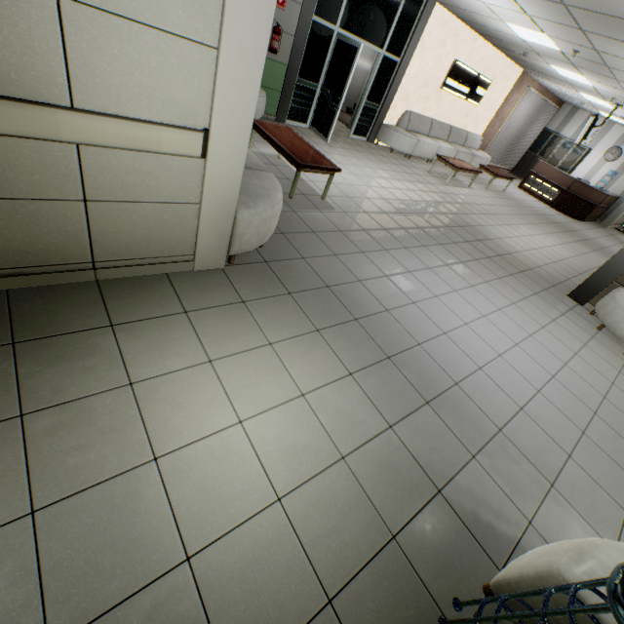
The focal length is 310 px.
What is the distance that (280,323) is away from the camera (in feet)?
8.94

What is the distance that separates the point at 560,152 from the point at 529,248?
1099 centimetres

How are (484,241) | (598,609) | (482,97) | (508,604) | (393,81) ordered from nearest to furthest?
(598,609)
(508,604)
(484,241)
(393,81)
(482,97)

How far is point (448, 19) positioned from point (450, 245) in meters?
6.91

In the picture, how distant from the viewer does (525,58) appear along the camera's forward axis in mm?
9078

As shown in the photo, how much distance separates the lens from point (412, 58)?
8.32 metres

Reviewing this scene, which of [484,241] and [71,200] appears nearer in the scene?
[71,200]

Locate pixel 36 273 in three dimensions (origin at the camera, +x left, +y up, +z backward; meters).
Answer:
(1.87, 0.26, -2.12)

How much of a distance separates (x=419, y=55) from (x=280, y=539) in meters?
10.9

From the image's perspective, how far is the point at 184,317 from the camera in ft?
7.93

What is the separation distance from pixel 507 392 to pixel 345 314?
1798 mm

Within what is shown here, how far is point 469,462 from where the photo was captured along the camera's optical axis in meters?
2.36

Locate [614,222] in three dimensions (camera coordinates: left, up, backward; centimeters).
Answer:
(-1396, 411, -1438)

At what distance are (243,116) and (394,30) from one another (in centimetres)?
814

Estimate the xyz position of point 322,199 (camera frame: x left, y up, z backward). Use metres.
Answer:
(-0.17, 1.82, -5.03)

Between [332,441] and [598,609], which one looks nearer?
[598,609]

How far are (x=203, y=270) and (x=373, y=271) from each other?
2.09 metres

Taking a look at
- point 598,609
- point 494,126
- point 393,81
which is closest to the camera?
point 598,609

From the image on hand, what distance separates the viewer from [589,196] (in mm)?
11852

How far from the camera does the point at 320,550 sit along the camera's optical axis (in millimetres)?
1638

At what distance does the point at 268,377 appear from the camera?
2.29 m

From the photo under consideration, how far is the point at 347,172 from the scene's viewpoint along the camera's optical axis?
259 inches

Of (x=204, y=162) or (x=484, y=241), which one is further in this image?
(x=484, y=241)
